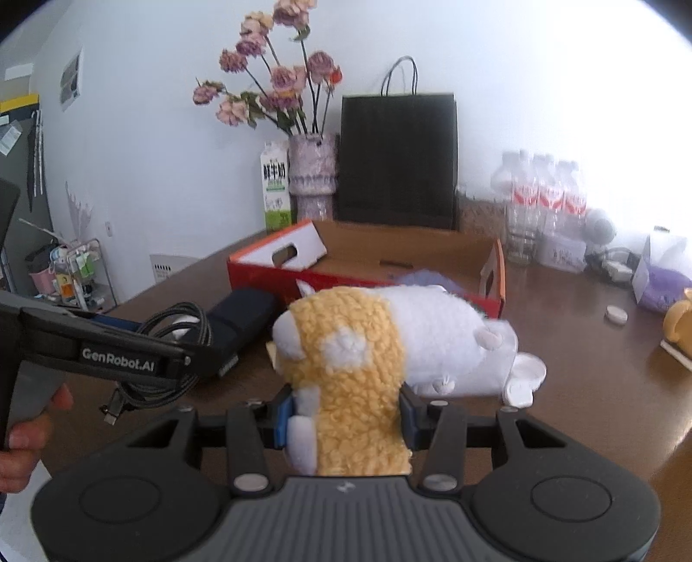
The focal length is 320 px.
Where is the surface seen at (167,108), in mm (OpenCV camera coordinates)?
(-666, -759, 875)

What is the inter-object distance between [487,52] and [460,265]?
529 millimetres

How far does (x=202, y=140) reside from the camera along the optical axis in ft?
2.937

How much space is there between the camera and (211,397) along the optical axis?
0.275 metres

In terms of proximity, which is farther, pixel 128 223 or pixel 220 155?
pixel 128 223

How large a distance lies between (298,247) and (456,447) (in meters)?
0.488

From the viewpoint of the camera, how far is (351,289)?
0.142 metres

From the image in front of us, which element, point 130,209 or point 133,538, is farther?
point 130,209

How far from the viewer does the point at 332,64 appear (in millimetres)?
506

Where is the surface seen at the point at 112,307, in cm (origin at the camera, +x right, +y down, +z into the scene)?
(-140.9, -3.4, 156.1)

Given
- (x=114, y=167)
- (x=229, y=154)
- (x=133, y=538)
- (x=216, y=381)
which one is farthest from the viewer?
(x=114, y=167)

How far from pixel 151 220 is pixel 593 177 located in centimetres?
154.0

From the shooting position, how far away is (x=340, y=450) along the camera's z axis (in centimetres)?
10.7

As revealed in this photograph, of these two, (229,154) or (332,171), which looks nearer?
(332,171)

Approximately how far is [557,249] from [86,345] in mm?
703

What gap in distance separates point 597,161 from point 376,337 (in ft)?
2.518

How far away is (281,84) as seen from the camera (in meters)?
0.522

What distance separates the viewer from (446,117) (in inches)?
20.78

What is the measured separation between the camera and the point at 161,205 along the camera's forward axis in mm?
1094

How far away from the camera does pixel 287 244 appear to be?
0.501m

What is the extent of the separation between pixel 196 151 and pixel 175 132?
0.146 meters

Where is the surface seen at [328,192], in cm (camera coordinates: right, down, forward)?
(-4.4, -28.2, 71.7)

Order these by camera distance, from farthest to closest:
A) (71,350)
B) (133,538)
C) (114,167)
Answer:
(114,167)
(71,350)
(133,538)
